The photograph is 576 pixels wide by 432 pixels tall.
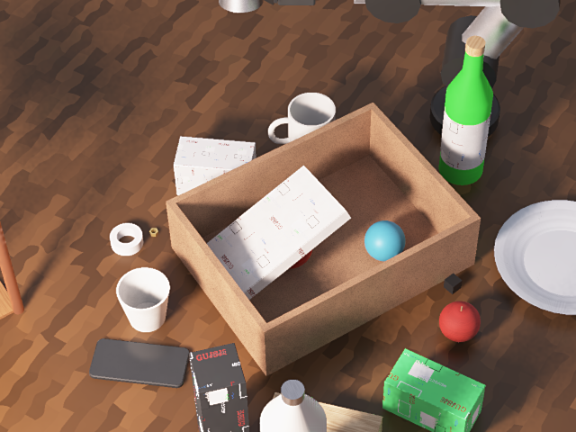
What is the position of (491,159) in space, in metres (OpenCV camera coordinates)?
(0.355, -0.098, 2.464)

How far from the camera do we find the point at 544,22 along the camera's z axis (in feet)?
7.387

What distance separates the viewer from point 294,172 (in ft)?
7.814

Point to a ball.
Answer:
(384,240)

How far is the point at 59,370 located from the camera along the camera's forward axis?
7.231 feet

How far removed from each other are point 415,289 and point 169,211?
0.413 m

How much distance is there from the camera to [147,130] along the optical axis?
2522 mm

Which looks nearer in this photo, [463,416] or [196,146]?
[463,416]

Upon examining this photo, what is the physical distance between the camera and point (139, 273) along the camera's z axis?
223.4 cm

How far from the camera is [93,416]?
2151 millimetres

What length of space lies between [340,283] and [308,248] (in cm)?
11.1

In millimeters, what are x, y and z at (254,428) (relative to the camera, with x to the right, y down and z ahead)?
(-51, 320, 2132)

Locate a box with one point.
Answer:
(220,390)

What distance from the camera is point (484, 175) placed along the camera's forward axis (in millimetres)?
2442

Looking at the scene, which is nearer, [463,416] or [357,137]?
[463,416]

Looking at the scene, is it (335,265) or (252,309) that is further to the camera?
(335,265)

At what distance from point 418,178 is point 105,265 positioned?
0.534 m

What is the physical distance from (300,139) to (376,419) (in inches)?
20.19

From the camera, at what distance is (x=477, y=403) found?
208.7cm
